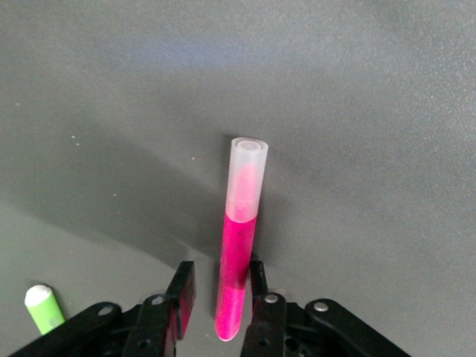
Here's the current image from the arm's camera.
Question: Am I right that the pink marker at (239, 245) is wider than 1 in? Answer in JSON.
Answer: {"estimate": false}

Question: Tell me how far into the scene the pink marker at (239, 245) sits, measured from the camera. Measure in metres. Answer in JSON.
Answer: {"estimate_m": 0.141}

